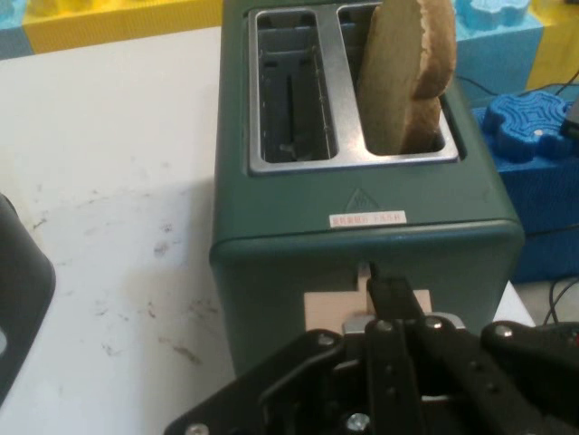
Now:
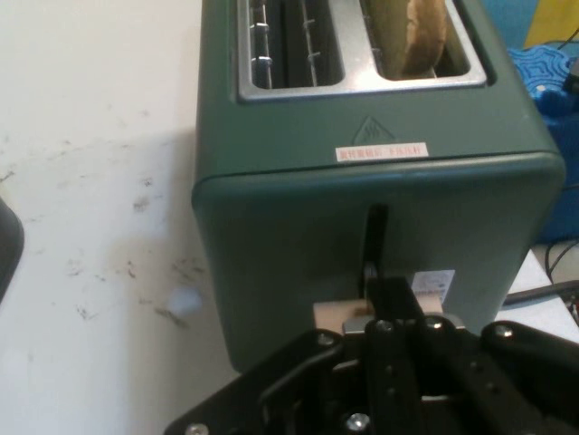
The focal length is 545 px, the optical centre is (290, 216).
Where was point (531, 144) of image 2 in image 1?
[493, 213]
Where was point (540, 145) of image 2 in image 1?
[500, 213]
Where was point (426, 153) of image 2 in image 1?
[405, 220]
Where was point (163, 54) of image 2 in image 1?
[182, 109]
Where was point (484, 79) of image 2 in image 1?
[456, 154]
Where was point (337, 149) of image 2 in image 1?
[331, 216]
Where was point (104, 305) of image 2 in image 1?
[127, 343]
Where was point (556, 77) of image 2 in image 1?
[553, 122]
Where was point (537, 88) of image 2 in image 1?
[535, 132]
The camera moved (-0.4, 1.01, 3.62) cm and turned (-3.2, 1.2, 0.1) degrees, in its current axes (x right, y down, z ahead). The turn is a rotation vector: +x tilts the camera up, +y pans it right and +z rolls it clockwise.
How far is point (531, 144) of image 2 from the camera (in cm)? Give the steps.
Match in image 1: (493, 213)
Lens distortion: small
Corrected for the turn = (493, 213) rotated by (3.2, -1.2, -0.1) degrees = (480, 182)
Shift in x = 480 − 531 = -51 px
Pixels from centre = 480 − 290 = 190 px
Depth = (focal length × move right − pixels from centre × move ahead) ÷ shift = (545 × (-0.4) − 190 × 3.62) ÷ (-51) = (-218 − 687.8) ÷ (-51) = -905.8 ÷ (-51) = 17.8 cm
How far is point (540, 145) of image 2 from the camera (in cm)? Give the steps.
Match in image 1: (500, 213)
Lens distortion: small
Corrected for the turn = (500, 213) rotated by (3.2, -1.2, -0.1) degrees = (487, 182)
Shift in x = 487 − 540 = -53 px
Pixels from centre = 487 − 290 = 197 px
Depth = (focal length × move right − pixels from centre × move ahead) ÷ shift = (545 × (-0.4) − 197 × 3.62) ÷ (-53) = (-218 − 713.14) ÷ (-53) = -931.14 ÷ (-53) = 17.6 cm
